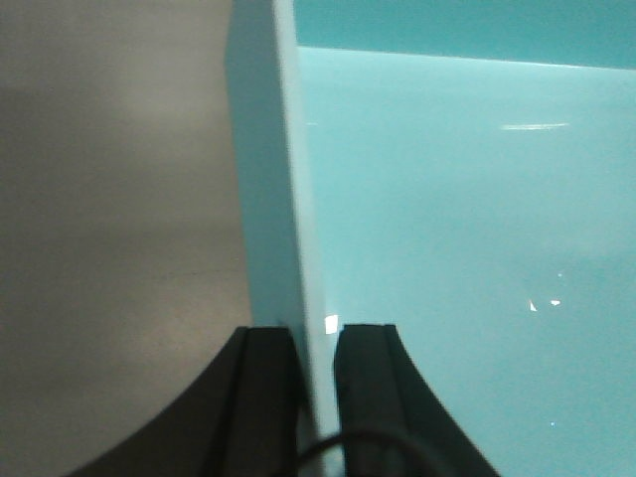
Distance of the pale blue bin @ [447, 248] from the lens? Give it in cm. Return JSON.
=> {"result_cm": 21.4}
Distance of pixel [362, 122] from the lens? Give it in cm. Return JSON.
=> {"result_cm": 21.3}
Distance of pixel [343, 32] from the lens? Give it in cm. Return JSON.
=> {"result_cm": 20.6}
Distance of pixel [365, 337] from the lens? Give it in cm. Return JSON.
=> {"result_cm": 9.8}
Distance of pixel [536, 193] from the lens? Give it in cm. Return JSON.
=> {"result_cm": 23.1}
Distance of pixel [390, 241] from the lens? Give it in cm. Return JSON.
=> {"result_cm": 20.9}
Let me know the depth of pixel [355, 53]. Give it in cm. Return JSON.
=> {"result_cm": 21.6}
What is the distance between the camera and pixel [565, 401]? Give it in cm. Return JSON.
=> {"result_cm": 21.1}
